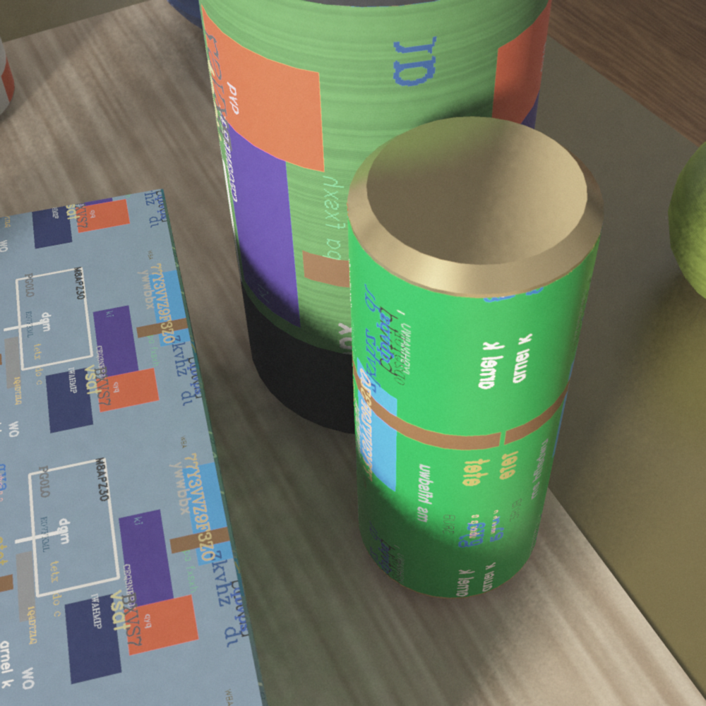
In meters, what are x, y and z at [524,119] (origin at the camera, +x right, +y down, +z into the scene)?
(0.043, -0.059, 0.278)

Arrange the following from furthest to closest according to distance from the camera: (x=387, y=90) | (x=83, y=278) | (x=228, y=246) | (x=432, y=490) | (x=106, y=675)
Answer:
(x=228, y=246) → (x=83, y=278) → (x=432, y=490) → (x=387, y=90) → (x=106, y=675)

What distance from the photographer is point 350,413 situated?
34.1 cm

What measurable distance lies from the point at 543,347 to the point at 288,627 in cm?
12.5

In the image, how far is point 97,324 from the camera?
0.934 ft

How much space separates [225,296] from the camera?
389mm

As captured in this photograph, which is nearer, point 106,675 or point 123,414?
point 106,675

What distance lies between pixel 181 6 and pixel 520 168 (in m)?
0.27

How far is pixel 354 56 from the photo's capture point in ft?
0.78

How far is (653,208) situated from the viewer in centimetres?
41.4

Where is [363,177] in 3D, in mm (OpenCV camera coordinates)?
(2, -37, 228)

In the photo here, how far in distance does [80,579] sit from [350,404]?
121 mm

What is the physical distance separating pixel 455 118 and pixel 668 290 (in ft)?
0.58

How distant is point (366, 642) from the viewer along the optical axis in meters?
0.30

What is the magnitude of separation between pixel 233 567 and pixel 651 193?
0.830ft

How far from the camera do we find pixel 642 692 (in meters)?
0.29

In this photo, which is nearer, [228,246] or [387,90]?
[387,90]

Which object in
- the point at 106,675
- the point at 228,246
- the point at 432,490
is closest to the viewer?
the point at 106,675

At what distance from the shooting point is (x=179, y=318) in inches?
11.23

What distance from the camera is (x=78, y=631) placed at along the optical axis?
23.0cm

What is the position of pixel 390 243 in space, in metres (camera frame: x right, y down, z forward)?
(0.007, -0.021, 0.216)

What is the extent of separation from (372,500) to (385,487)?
14 millimetres
